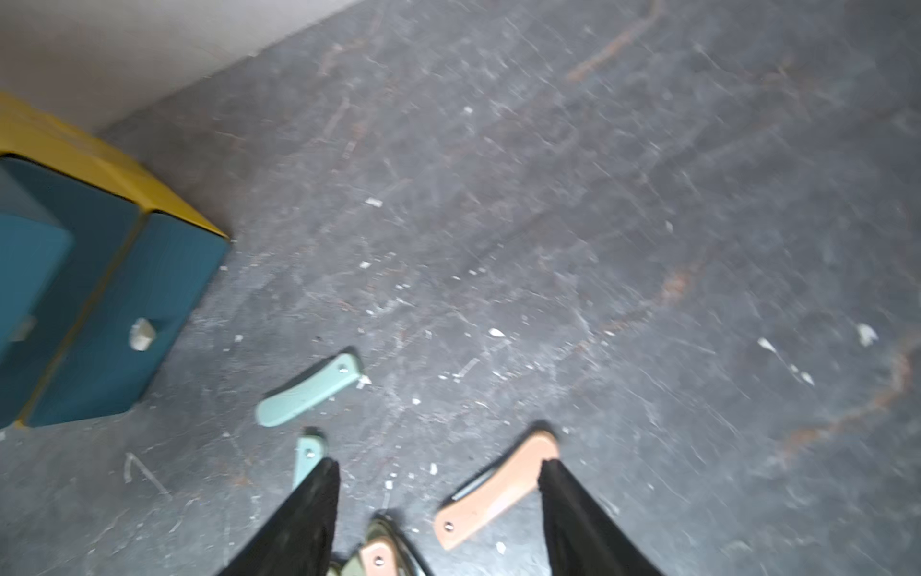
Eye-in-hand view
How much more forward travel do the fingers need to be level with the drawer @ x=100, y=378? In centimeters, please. 14.5
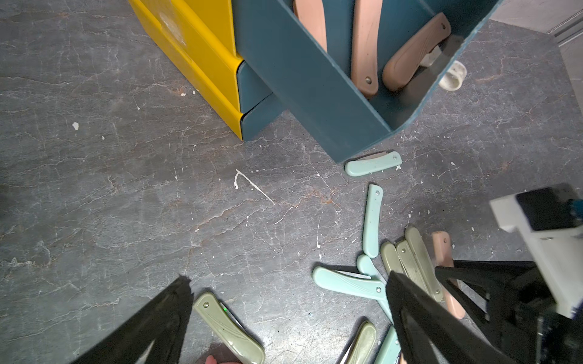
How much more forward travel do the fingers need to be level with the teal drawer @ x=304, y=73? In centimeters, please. 5.6
